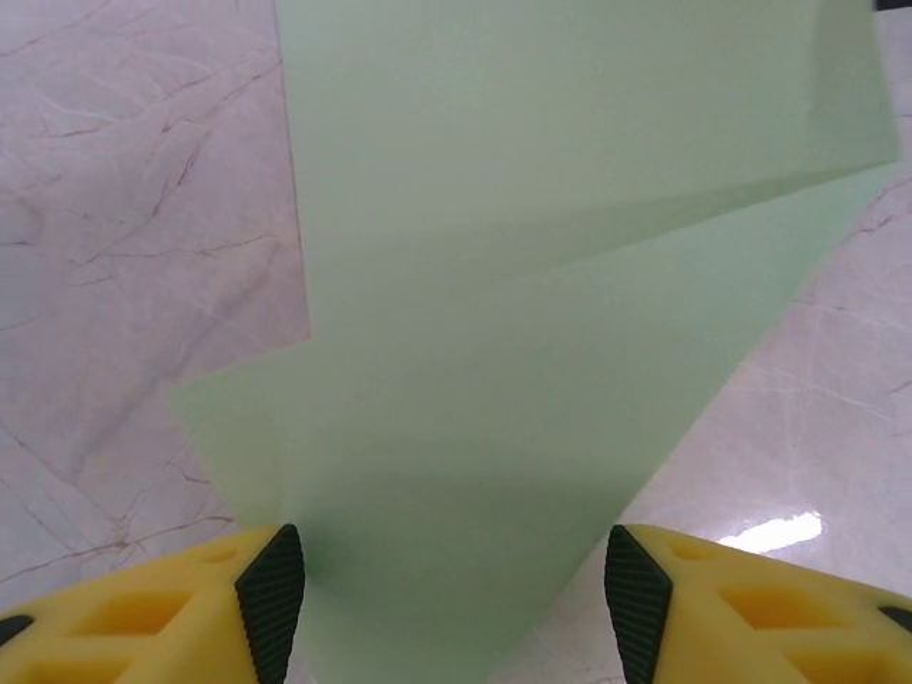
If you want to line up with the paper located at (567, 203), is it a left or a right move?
Hmm, right.
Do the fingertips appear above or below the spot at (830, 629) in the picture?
In the picture, the fingertips are above the spot at (830, 629).
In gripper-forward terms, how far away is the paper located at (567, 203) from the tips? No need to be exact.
That'd be 2 in.
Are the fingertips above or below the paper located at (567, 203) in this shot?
The fingertips appear below the paper located at (567, 203) in the shot.
